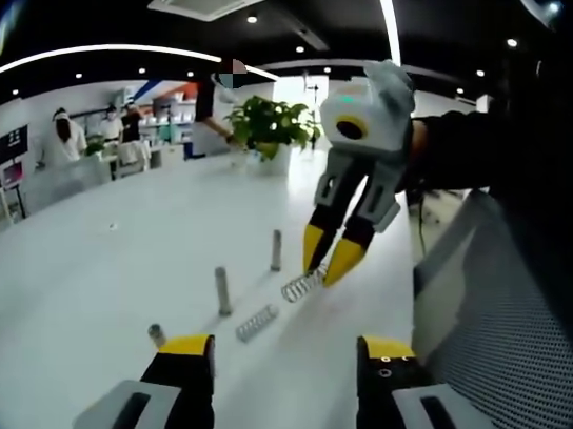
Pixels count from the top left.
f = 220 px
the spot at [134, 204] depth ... 54.3 centimeters
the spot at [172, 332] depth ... 18.5 centimeters
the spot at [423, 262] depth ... 30.7 centimeters
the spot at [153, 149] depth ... 270.7 centimeters
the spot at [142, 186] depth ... 73.9 centimeters
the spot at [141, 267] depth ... 28.2 centimeters
